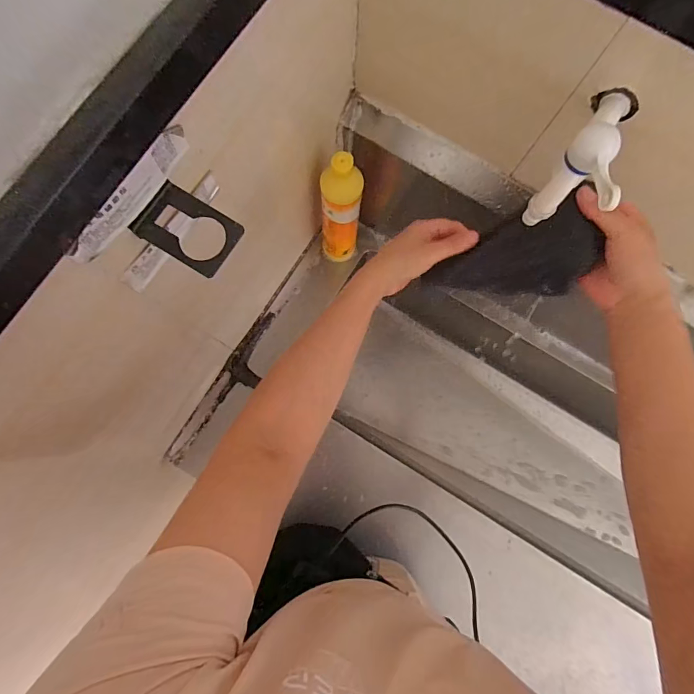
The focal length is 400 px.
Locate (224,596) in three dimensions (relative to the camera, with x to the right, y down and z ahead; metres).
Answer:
(-0.068, 0.138, 0.221)

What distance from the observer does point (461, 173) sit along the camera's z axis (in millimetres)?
514

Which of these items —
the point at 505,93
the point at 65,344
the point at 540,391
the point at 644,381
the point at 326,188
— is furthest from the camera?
the point at 540,391

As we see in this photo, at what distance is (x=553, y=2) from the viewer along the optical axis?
0.31m

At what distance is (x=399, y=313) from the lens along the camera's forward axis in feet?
3.07

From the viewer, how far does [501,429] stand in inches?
35.49

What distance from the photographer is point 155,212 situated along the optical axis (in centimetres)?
29.9

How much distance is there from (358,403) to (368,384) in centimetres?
4.9

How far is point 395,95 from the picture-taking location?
1.572ft

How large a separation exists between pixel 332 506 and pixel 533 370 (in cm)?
53.9

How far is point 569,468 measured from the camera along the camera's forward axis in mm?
891

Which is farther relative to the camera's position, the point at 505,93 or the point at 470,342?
the point at 470,342

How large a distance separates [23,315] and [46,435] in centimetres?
16.2

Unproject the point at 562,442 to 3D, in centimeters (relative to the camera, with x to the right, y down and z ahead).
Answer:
(48.3, 21.3, 89.6)

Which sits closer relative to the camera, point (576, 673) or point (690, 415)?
point (690, 415)

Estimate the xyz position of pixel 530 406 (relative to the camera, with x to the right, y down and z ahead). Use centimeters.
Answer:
(41.7, 13.4, 90.7)

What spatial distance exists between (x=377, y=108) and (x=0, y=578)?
662mm

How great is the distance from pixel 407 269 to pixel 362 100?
0.816ft

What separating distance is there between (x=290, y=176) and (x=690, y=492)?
55.3 cm

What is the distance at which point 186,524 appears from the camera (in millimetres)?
264

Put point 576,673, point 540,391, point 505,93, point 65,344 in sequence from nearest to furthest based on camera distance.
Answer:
point 65,344
point 505,93
point 576,673
point 540,391

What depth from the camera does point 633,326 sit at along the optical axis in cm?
34.9

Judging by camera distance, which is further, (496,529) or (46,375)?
(496,529)
